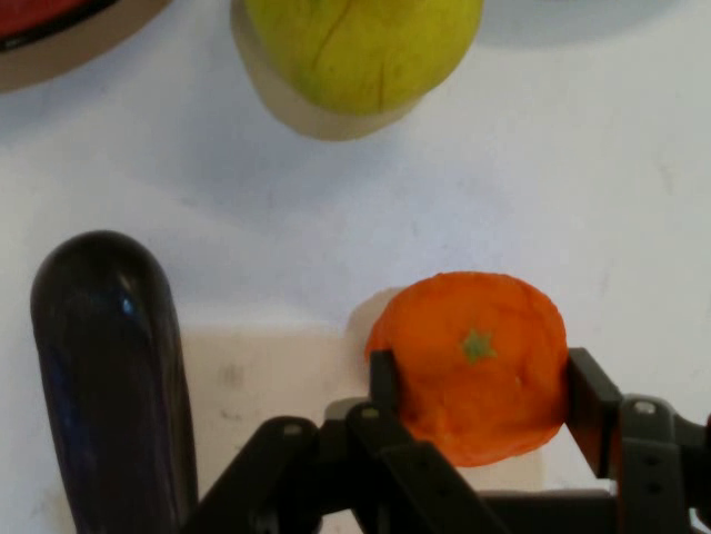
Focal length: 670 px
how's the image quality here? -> a bit soft and grainy
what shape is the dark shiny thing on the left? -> long with a rounded end
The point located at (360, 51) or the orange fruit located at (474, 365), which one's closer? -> orange fruit
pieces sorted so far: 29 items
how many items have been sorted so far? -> 29 items have been sorted so far.
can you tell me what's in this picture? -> a black gripper is closed around a piece of fruit on a white surface, with a few other produce-like items lying nearby.
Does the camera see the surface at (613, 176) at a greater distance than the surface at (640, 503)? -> yes
